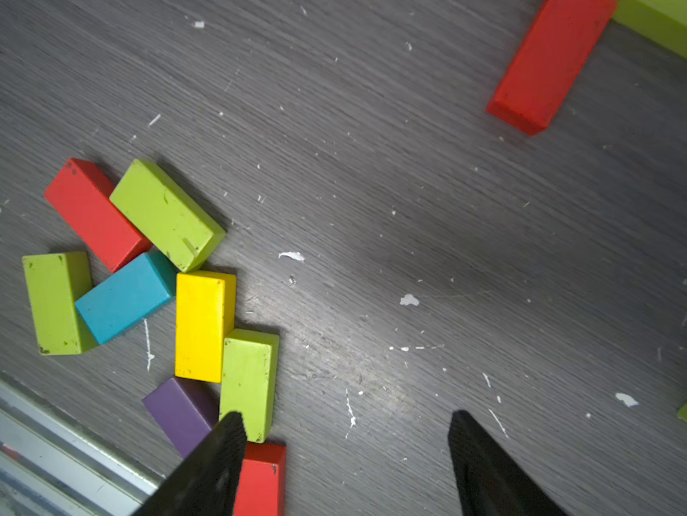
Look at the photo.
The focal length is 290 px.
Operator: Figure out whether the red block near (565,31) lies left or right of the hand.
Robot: Right
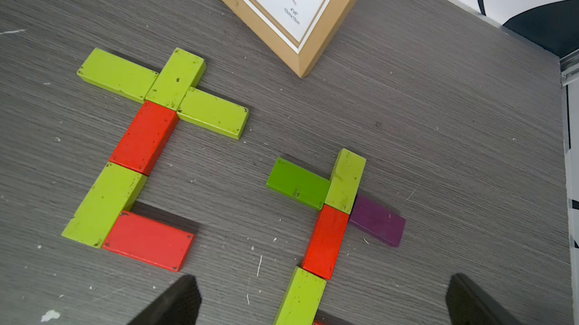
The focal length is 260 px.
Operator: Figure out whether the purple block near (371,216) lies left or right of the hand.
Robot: Right
